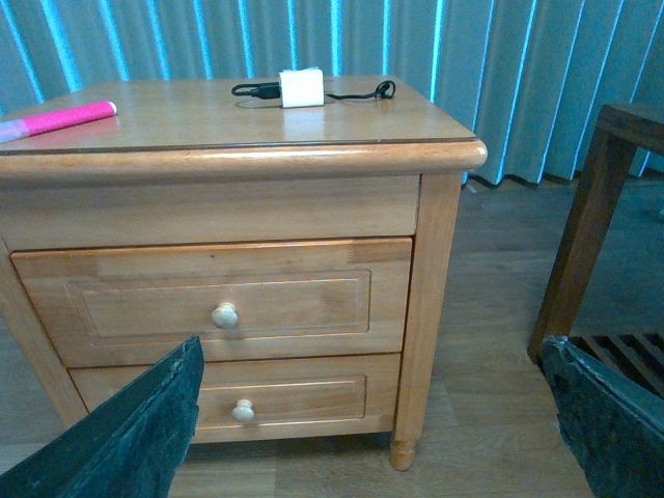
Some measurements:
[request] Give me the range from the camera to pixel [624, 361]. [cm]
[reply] 74.1 cm.
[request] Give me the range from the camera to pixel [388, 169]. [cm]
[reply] 34.3 cm.
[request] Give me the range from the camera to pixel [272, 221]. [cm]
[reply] 37.2 cm.
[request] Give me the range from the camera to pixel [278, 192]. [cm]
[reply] 35.7 cm.
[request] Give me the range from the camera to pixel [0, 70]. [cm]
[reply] 115.8 cm.
